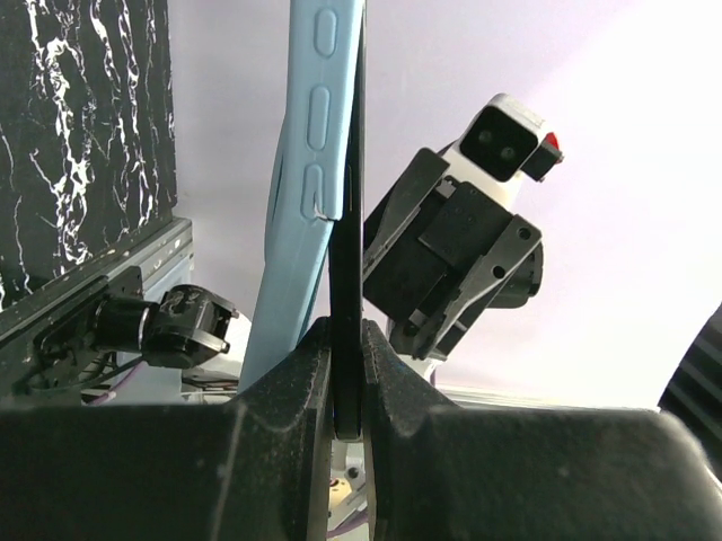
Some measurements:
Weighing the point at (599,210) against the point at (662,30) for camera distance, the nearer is the point at (662,30).
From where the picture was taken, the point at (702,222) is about 69 cm away.
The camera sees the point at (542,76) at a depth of 62 cm.
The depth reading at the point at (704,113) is 62 cm.
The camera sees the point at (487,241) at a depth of 27 cm.
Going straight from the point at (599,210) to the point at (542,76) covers 23 cm.
